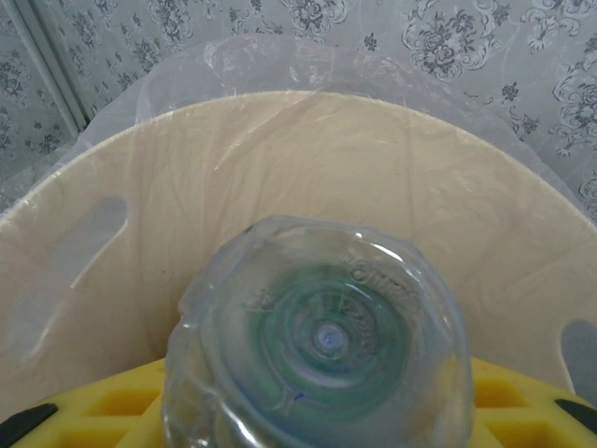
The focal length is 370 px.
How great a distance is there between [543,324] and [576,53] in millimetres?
179

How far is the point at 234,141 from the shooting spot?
21.6 cm

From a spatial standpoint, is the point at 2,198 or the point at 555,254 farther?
the point at 2,198

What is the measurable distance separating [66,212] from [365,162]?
6.64 inches

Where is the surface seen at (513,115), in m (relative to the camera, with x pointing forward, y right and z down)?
(0.281, 0.166, -0.085)

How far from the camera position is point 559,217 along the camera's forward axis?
17.3cm

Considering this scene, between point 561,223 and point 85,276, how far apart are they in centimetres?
23.8

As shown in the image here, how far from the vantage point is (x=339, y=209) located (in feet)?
0.894

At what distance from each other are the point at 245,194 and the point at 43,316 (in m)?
0.134

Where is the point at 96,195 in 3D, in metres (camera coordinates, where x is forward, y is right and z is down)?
(0.175, -0.098, -0.014)

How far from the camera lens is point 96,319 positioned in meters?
0.202

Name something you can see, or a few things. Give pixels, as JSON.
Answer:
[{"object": "clear bottle", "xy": [323, 345]}]

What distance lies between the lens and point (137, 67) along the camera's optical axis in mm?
487

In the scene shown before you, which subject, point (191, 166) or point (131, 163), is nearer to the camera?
point (131, 163)

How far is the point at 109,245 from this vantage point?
19.7 centimetres

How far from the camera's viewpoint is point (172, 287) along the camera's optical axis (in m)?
0.267

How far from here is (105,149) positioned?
0.170 metres

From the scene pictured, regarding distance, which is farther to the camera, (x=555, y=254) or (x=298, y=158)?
(x=298, y=158)
